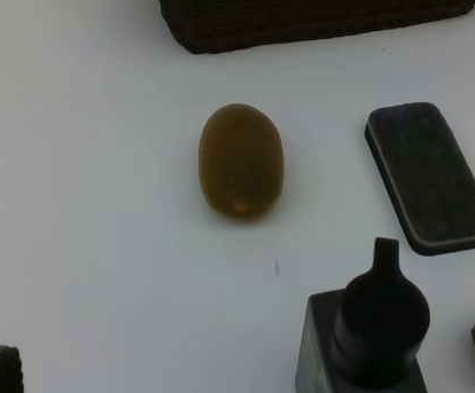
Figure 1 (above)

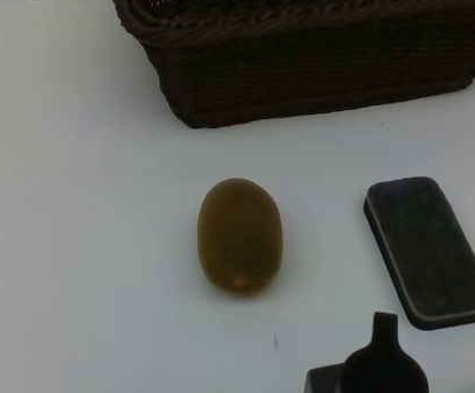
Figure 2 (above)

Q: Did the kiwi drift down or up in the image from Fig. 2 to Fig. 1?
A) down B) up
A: B
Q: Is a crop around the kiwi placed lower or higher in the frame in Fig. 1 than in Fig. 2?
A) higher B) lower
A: A
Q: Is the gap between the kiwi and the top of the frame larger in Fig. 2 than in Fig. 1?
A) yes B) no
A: A
